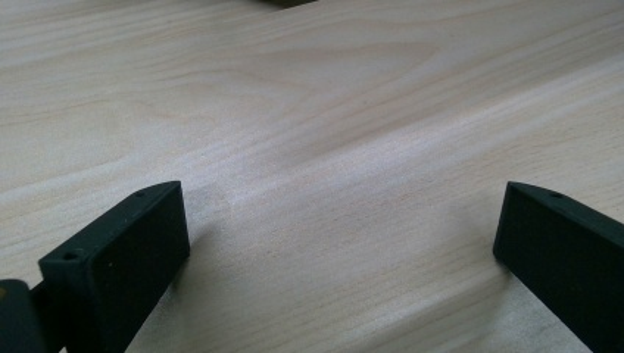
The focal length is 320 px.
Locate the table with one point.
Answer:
(309, 111)

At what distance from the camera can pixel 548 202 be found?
87 millimetres

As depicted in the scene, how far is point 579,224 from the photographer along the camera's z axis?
0.077 metres

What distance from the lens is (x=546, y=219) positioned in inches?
3.39

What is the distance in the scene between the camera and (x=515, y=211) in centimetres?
9.8
